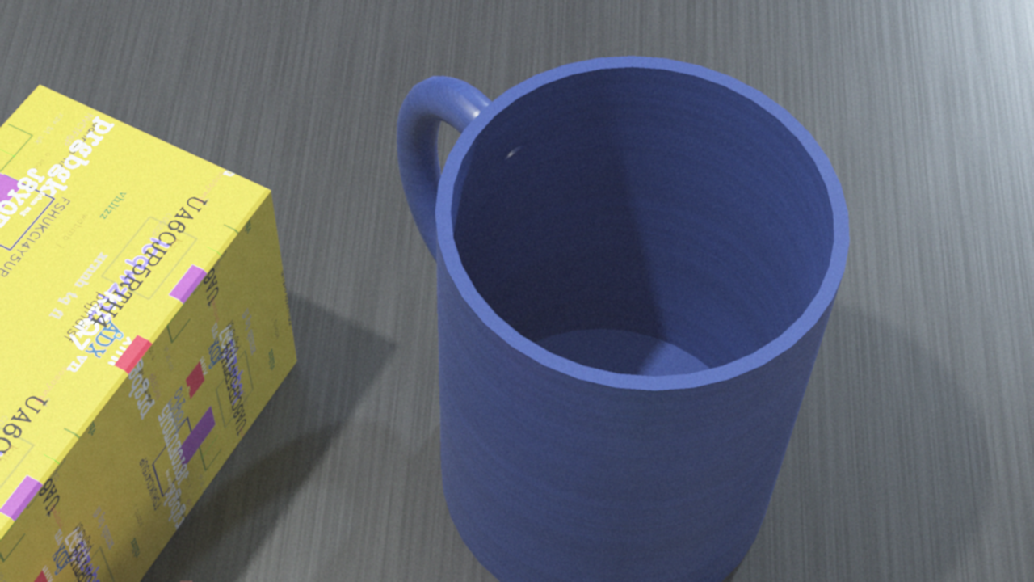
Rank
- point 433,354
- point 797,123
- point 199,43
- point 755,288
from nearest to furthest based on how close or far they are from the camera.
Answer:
1. point 797,123
2. point 755,288
3. point 433,354
4. point 199,43

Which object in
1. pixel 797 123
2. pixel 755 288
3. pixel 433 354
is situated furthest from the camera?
pixel 433 354

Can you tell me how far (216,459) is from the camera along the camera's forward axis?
1.379ft

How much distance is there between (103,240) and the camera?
1.225 ft

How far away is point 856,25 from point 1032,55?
0.05m

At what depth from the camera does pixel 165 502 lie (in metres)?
0.40

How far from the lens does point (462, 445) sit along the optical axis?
378mm

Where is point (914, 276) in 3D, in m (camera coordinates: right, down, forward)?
(0.108, -0.004, 0.464)

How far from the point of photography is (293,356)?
0.44m

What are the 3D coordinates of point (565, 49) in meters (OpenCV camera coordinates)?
(0.014, -0.071, 0.507)

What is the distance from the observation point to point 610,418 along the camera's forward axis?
1.076 feet

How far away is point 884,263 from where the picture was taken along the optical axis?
466mm

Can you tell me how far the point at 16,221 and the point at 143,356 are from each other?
0.151 ft

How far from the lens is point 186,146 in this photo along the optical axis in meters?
0.48

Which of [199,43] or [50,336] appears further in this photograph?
[199,43]

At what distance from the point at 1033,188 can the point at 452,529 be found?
0.19 metres

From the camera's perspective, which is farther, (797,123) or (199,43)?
(199,43)

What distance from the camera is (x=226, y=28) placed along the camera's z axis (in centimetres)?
50.8

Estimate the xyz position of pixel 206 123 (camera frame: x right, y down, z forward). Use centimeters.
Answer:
(-8.8, -4.8, 48.8)

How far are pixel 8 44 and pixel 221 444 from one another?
15.7 cm

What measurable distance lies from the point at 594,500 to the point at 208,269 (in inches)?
3.81

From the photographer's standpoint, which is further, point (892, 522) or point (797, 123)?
point (892, 522)

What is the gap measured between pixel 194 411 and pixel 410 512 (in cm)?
6.1
